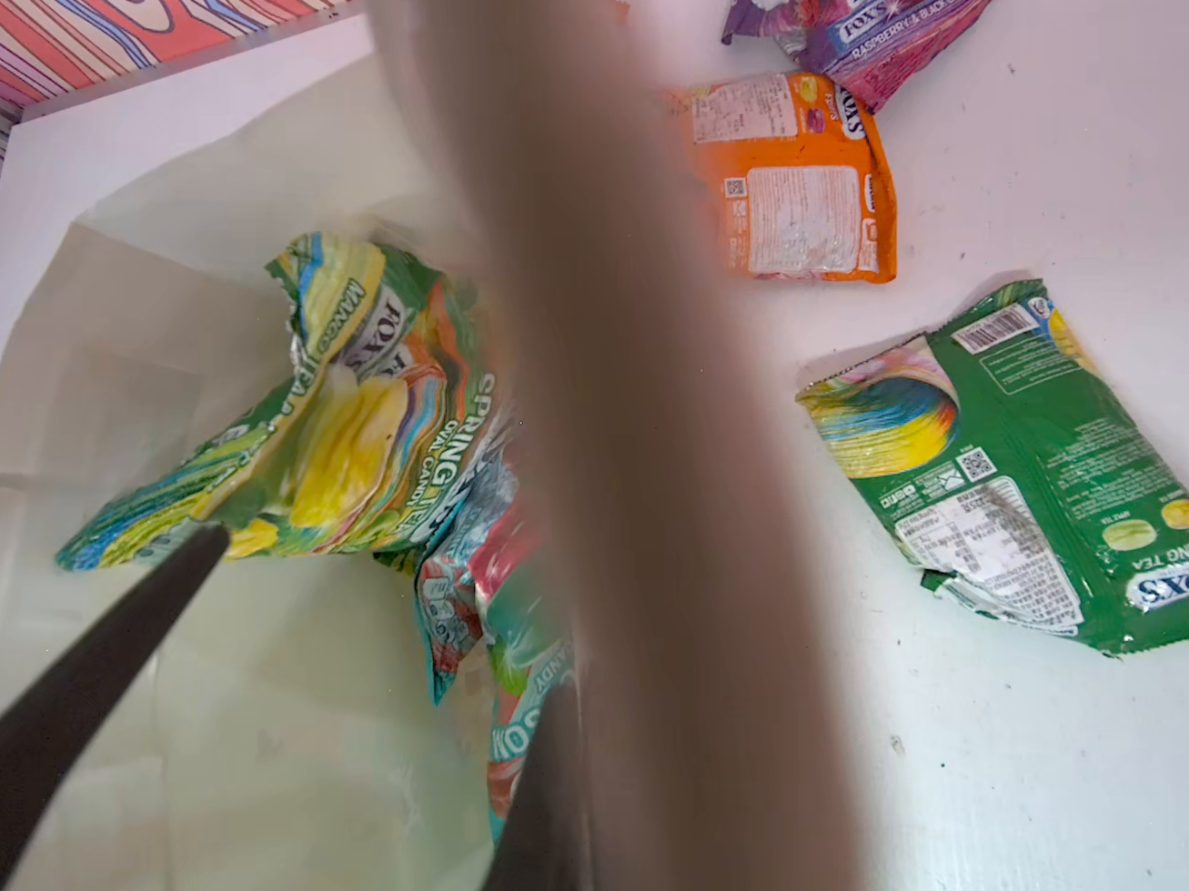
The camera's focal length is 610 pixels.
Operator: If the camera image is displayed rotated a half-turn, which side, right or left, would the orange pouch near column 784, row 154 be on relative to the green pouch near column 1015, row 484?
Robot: right
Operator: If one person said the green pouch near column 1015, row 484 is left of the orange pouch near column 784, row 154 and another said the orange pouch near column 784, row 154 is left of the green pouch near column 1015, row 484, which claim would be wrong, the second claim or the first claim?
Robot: the first claim
